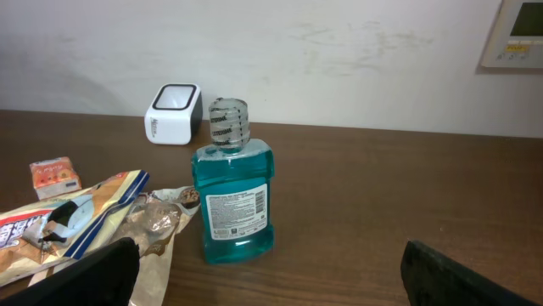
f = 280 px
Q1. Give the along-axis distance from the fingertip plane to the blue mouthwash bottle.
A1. The approach depth from the fingertips to the blue mouthwash bottle is about 141 mm.

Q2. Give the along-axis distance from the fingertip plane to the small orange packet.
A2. The approach depth from the fingertips to the small orange packet is about 257 mm.

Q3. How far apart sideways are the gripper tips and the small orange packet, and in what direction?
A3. The arm's lateral step to align the jaws with the small orange packet is 300 mm to the left.

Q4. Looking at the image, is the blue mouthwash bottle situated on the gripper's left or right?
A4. From the hand's current position, the blue mouthwash bottle is to the left.

